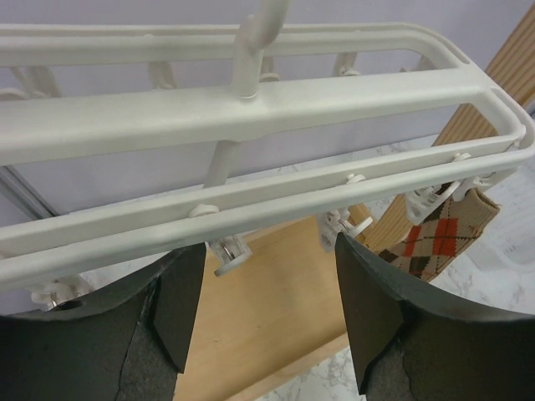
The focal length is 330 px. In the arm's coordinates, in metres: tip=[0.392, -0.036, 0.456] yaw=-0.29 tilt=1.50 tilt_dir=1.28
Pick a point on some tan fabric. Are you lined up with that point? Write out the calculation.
Tan fabric: pixel (433, 242)
Spot straight below the gripper: (268, 242)
Error right in the image ≈ 0.136 m
Error up in the image ≈ 0.055 m
Image right, in the arm's axes = (cos(yaw), sin(yaw)) = (cos(-0.29), sin(-0.29)) = (0.958, -0.286)
Image up, in the arm's axes = (-sin(yaw), cos(yaw)) = (0.286, 0.958)
Move = error right × image right + error up × image up = 0.136 × (0.958, -0.286) + 0.055 × (0.286, 0.958) = (0.146, 0.014) m
Target = tip + move = (0.392, -0.036) + (0.146, 0.014) = (0.538, -0.022) m
Length of the move = √(0.146² + 0.014²) = 0.147 m
Lined up (within 0.02 m)? 0.147 ≥ 0.02, so no
